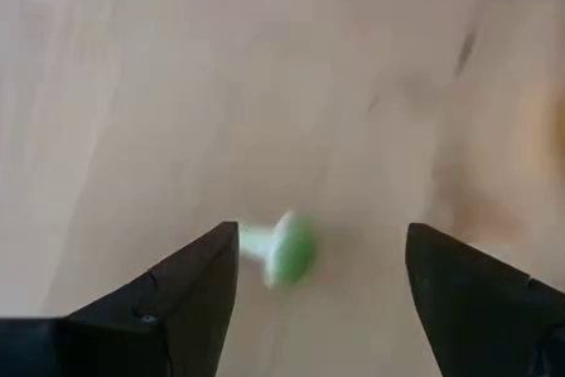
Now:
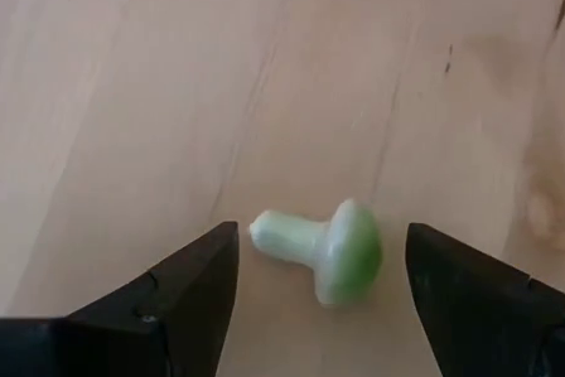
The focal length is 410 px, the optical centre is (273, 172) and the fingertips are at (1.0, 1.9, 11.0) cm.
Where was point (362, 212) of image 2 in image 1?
[298, 220]
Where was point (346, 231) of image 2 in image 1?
[286, 234]
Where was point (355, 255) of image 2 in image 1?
[293, 252]
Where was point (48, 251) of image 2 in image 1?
[72, 256]
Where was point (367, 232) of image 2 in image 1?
[302, 235]
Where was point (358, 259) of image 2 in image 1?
[296, 254]
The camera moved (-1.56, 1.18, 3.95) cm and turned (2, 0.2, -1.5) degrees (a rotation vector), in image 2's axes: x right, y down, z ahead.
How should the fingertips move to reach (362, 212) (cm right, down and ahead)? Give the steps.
In image 1: (298, 220)
Lens distortion: small
Corrected for the turn = (298, 220) rotated by (-2, -0.2, 1.5) degrees = (295, 235)
Parallax in x = 295 - 362 = -67 px
Pixels from centre = 295 - 273 = 22 px
Depth = (focal length × move right - pixels from centre × move ahead) / parallax = (410 × (-1.56) - 22 × 3.95) / (-67) = (-639.6 - 86.9) / (-67) = -726.5 / (-67) = 10.8 cm
Right of the camera = (x - centre x) × depth / focal length = (362 - 273) × 10.8 / 410 = 2.3 cm
Down from the camera = (y - centre y) × depth / focal length = (212 - 172) × 10.8 / 410 = 1.1 cm
Offset = (right, down, depth) - fingertips = (2.3, 1.1, 10.8) - (1.0, 1.9, 11.0) = (1.3, -0.8, -0.2) cm
Is that point where the fingertips would close? yes
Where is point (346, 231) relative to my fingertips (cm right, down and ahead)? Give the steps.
In image 1: (286, 234)
Lens distortion: small
Corrected for the turn = (286, 234) rotated by (-2, -0.2, 1.5) degrees = (283, 249)
Parallax in x = 283 - 346 = -63 px
Pixels from centre = 283 - 273 = 10 px
Depth = (focal length × move right - pixels from centre × move ahead) / parallax = (410 × (-1.56) - 10 × 3.95) / (-63) = (-639.6 - 39.5) / (-63) = -679.1 / (-63) = 10.8 cm
Right of the camera = (x - centre x) × depth / focal length = (346 - 273) × 10.8 / 410 = 1.9 cm
Down from the camera = (y - centre y) × depth / focal length = (231 - 172) × 10.8 / 410 = 1.6 cm
Offset = (right, down, depth) - fingertips = (1.9, 1.6, 10.8) - (1.0, 1.9, 11.0) = (0.9, -0.3, -0.2) cm
Is that point where the fingertips would close? yes
